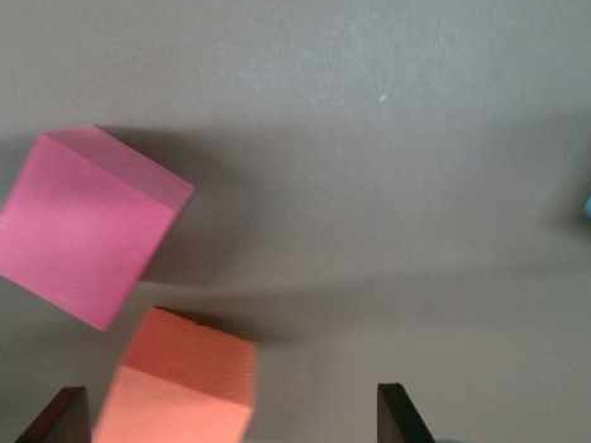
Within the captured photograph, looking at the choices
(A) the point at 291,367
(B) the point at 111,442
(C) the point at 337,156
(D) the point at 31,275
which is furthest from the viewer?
(A) the point at 291,367

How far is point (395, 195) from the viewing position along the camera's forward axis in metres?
0.25

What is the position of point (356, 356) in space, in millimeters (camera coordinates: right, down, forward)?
(33, 74, 271)

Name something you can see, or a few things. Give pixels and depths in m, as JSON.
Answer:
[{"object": "orange block", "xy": [176, 425], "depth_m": 0.213}, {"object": "red block", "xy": [82, 224], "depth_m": 0.187}]

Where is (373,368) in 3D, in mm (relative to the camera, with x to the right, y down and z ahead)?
(43, 81, 273)

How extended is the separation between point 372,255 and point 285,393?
92 millimetres

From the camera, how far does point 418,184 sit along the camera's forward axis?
0.825 ft

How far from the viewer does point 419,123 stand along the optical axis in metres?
0.24

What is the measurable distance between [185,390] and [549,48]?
0.763 feet

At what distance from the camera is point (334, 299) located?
26.3 cm

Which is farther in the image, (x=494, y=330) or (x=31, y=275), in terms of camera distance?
(x=494, y=330)

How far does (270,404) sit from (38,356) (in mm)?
131

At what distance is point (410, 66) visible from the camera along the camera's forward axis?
23.8 cm

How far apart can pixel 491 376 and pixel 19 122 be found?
0.28 meters

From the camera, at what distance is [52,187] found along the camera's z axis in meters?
0.18

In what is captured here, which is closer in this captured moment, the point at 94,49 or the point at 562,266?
the point at 94,49

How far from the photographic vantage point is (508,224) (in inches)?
10.19

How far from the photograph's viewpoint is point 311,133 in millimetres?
243
